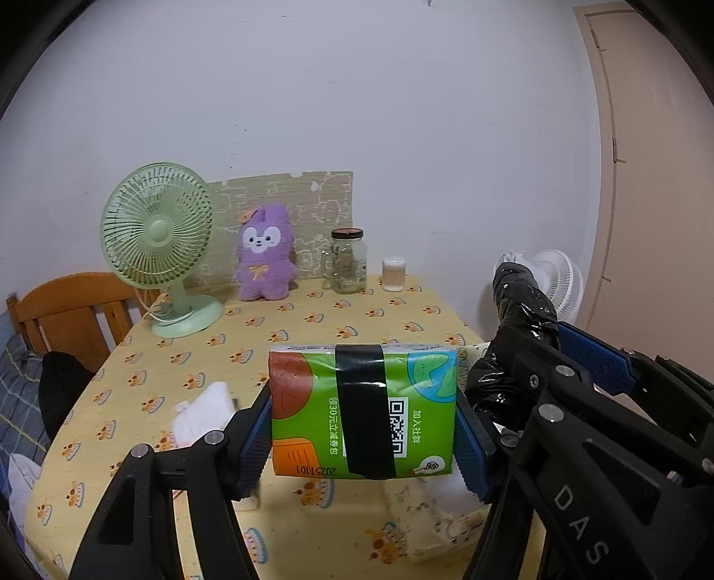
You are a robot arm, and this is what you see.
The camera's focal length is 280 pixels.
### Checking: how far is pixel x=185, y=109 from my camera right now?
~43.9 cm.

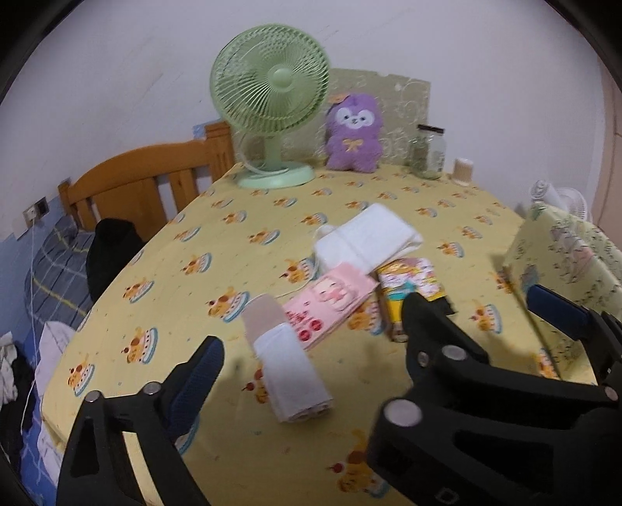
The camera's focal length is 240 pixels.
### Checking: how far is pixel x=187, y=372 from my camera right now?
~7.5 cm.

